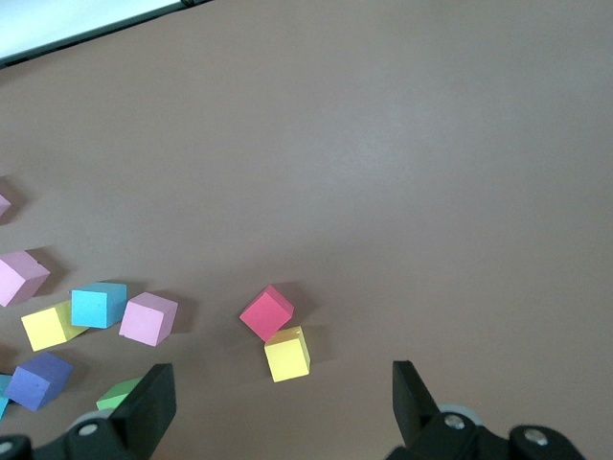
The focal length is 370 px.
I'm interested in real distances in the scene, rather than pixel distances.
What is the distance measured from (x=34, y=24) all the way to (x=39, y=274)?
16.27 inches

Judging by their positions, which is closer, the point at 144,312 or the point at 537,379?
the point at 144,312

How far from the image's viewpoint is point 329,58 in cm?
60.4

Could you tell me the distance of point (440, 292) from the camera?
0.632 m

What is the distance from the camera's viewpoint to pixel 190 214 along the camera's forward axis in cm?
63.5

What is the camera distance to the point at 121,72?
0.619 metres

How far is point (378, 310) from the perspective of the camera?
639 mm

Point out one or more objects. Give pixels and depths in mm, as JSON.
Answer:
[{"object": "yellow block", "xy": [287, 355], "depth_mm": 591}]

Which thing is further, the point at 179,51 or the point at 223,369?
the point at 223,369

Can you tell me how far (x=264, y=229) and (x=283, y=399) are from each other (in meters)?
0.305

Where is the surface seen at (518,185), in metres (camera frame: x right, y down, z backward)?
(0.348, -0.077, -0.611)

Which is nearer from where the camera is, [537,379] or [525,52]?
[525,52]

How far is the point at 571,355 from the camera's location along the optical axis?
24.93 inches

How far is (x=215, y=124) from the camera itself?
2.035ft

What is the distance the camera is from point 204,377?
66.1 cm

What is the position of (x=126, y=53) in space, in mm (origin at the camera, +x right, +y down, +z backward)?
(-305, -300, -616)

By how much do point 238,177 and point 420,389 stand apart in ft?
1.790

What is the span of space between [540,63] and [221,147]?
0.537 metres
